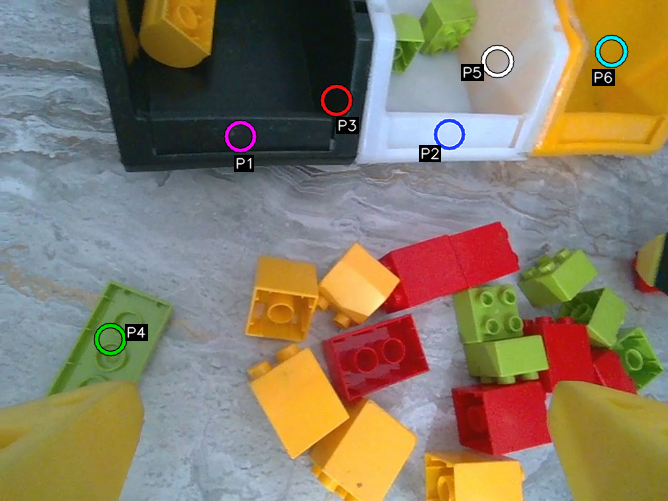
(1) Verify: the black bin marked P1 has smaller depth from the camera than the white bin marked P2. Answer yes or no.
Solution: yes
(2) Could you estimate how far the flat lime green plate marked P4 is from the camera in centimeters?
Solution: 19.6
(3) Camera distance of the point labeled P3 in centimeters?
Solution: 22.5
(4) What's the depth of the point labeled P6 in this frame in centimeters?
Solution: 32.2
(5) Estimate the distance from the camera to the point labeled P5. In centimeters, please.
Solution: 27.3
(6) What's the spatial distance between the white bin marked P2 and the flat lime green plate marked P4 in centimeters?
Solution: 21.3
